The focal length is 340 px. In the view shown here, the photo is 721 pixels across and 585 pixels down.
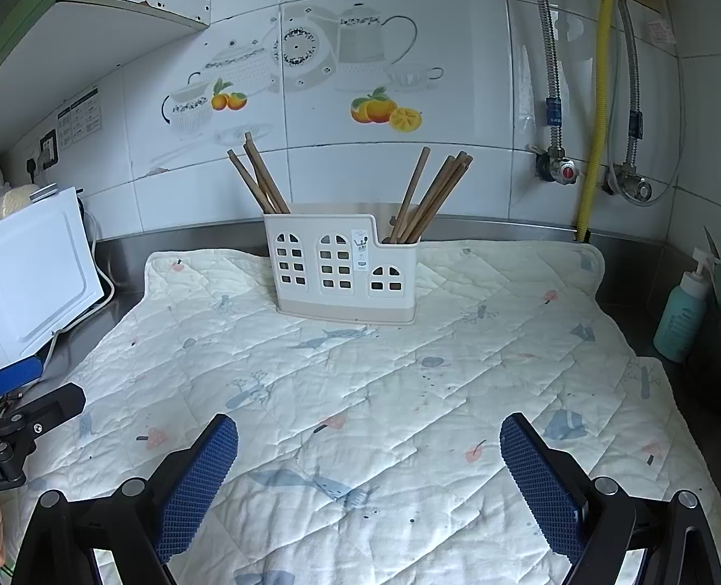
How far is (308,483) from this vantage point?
0.226 metres

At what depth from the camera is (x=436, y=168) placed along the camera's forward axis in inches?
18.05

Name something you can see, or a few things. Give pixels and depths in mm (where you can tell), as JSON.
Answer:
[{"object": "teal bottle", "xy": [684, 315]}, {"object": "yellow hose", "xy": [601, 94], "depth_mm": 316}]

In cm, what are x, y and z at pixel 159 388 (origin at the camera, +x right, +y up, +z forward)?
(-22.9, -10.3, 32.5)

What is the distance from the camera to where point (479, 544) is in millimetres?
169

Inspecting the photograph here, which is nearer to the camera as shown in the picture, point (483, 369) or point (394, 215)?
point (483, 369)

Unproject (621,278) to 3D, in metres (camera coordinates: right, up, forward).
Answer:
(0.431, 0.035, 0.440)

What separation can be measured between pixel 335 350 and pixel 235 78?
17.34 inches

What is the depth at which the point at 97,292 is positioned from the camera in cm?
53.8

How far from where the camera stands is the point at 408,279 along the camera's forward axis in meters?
0.405

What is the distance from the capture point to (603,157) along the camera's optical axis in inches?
15.04

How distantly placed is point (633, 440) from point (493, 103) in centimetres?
44.8

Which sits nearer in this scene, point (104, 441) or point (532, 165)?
point (104, 441)

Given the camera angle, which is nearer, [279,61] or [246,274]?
[279,61]

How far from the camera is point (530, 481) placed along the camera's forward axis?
0.074m

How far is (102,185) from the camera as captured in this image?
1.747ft

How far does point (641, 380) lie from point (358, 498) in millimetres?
326

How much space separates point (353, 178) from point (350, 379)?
0.297m
